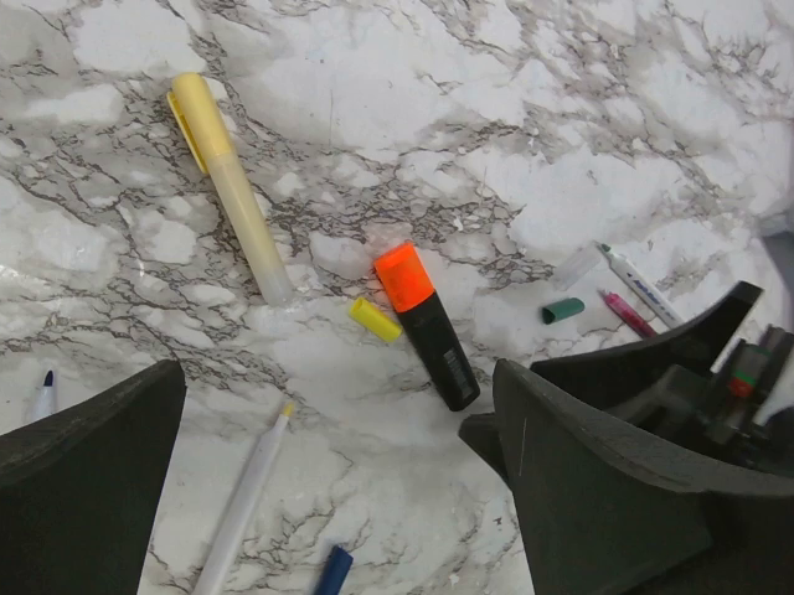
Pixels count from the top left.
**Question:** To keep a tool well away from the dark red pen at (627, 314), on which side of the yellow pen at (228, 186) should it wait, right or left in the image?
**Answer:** left

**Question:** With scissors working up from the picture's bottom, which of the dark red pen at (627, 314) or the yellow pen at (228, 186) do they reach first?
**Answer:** the dark red pen

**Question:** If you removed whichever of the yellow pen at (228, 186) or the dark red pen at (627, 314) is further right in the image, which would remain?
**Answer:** the yellow pen

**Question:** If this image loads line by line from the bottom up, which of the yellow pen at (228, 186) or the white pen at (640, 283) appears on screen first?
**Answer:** the white pen

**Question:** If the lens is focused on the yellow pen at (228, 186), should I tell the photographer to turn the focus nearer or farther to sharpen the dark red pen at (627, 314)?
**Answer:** farther

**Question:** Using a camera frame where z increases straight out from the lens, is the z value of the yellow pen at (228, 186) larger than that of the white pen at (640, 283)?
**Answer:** no

